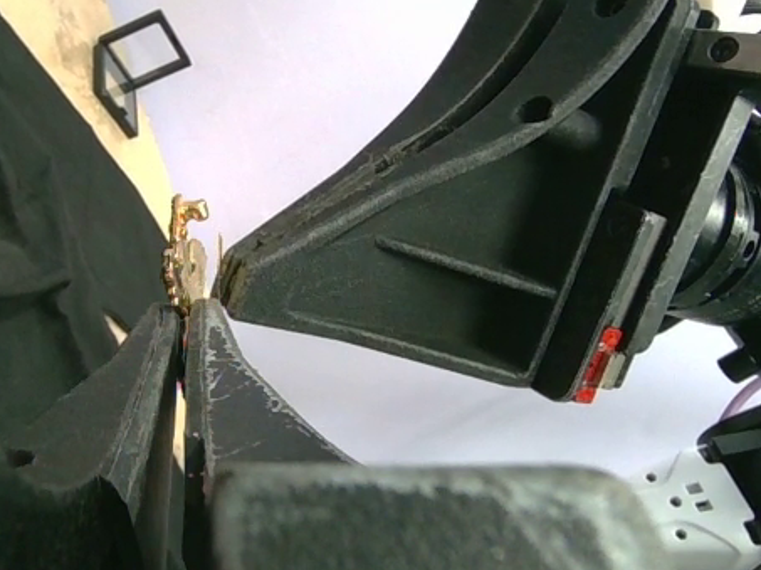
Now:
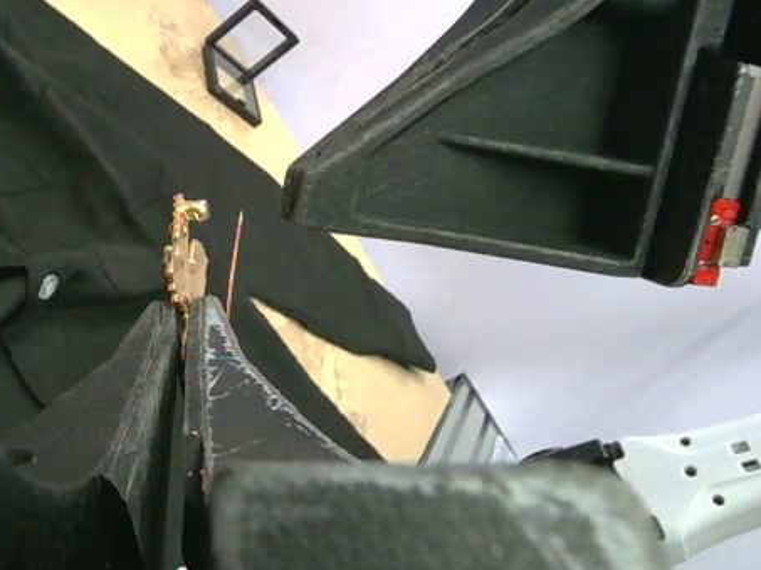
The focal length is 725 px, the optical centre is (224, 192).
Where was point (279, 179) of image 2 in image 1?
[144, 196]
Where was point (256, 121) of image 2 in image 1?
[132, 133]
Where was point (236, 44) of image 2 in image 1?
[126, 50]
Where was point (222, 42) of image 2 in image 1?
[115, 45]
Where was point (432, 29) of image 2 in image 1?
[316, 86]
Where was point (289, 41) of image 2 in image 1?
[181, 61]
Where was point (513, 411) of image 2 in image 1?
hidden
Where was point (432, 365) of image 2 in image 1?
hidden
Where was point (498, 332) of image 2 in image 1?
[313, 382]
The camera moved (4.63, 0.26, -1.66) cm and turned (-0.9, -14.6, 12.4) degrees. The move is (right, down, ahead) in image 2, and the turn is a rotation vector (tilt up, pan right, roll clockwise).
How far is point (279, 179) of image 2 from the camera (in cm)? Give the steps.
Match in image 1: (144, 196)
Lens distortion: small
Without the rotation = (144, 196) rotated by (0.9, 14.6, -12.4) degrees = (330, 182)
Parallax in x = 330 - 279 = 51 px
Pixels from centre = 330 - 224 = 106 px
Depth = (focal length · move right - pixels from centre · move ahead) / parallax = (725 · 4.63 - 106 · (-1.66)) / 51 = (3356.75 - (-175.96)) / 51 = 3532.71 / 51 = 69.3 cm
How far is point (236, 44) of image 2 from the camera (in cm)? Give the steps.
Match in image 1: (126, 50)
Lens distortion: small
Without the rotation = (126, 50) rotated by (0.9, 14.6, -12.4) degrees = (281, 44)
Parallax in x = 281 - 236 = 45 px
Pixels from centre = 281 - 224 = 57 px
Depth = (focal length · move right - pixels from centre · move ahead) / parallax = (725 · 4.63 - 57 · (-1.66)) / 45 = (3356.75 - (-94.62)) / 45 = 3451.37 / 45 = 76.7 cm
